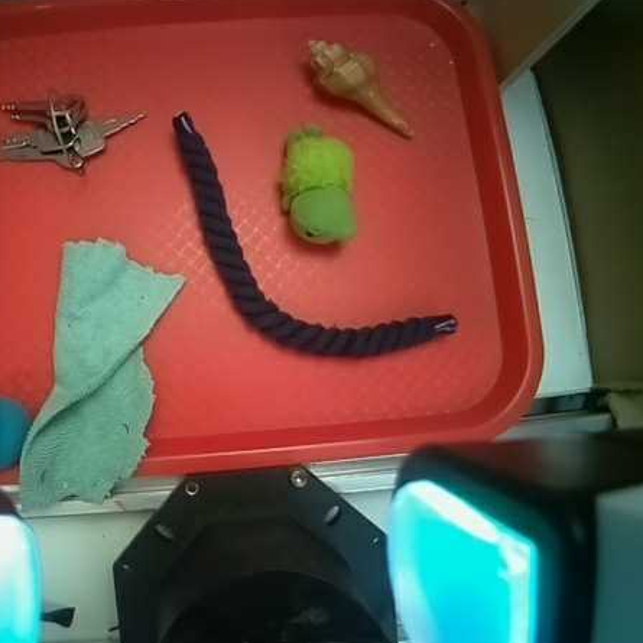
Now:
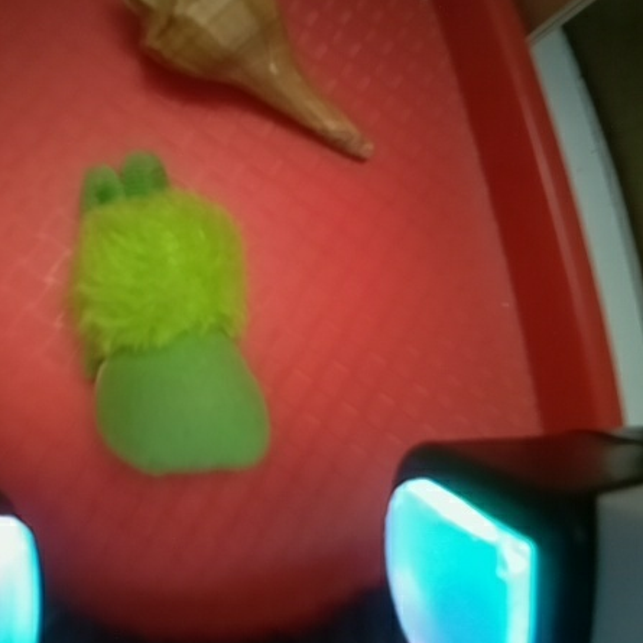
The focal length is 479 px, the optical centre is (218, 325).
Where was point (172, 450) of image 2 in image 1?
[321, 223]
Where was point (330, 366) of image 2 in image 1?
[385, 225]
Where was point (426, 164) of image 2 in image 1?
[442, 142]
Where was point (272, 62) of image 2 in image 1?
[370, 92]
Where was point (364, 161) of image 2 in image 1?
[410, 139]
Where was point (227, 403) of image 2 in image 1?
[343, 210]
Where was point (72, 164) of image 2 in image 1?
[281, 129]
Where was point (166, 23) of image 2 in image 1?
[328, 74]
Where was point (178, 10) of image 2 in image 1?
[334, 69]
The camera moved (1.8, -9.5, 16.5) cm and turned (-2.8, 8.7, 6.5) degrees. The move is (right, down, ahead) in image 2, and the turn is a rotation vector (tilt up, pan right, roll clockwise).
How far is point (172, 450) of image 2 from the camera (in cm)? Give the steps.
Match in image 1: (321, 223)
Lens distortion: small
Without the rotation = (321, 223) rotated by (2.8, -8.7, -6.5) degrees = (234, 194)
Parallax in y = 194 − 450 = -256 px
Pixels from centre = 194 − 325 = -131 px
Depth = (focal length × move down − pixels from centre × move ahead) ÷ parallax = (479 × (-9.5) − (-131) × 16.5) ÷ (-256) = (-4550.5 − (-2161.5)) ÷ (-256) = -2389 ÷ (-256) = 9.3 cm
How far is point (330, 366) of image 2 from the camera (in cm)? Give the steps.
Match in image 1: (385, 225)
Lens distortion: small
Without the rotation = (385, 225) rotated by (2.8, -8.7, -6.5) degrees = (295, 191)
Parallax in y = 191 − 366 = -175 px
Pixels from centre = 191 − 325 = -134 px
Depth = (focal length × move down − pixels from centre × move ahead) ÷ parallax = (479 × (-9.5) − (-134) × 16.5) ÷ (-175) = (-4550.5 − (-2211)) ÷ (-175) = -2339.5 ÷ (-175) = 13.4 cm
